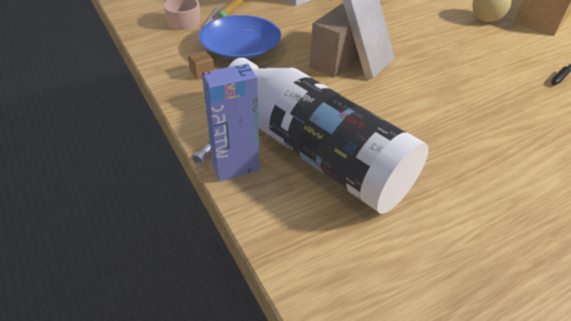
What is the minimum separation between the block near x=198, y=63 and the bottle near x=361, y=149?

5 cm

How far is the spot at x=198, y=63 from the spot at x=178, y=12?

10 cm

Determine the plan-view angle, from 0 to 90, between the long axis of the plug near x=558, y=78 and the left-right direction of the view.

46 deg

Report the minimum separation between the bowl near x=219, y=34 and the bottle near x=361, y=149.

4 cm

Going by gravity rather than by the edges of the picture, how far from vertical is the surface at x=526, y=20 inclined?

0 deg

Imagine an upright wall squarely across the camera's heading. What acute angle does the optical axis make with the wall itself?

46 deg

